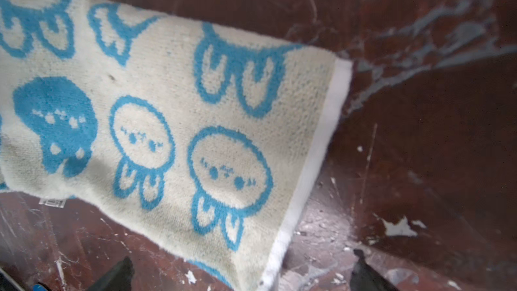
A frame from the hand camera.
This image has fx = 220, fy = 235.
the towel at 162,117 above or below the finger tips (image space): Above.
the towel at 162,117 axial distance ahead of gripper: 4cm.
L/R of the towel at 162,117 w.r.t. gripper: Left.
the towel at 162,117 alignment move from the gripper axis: Left 4cm, up 5cm.
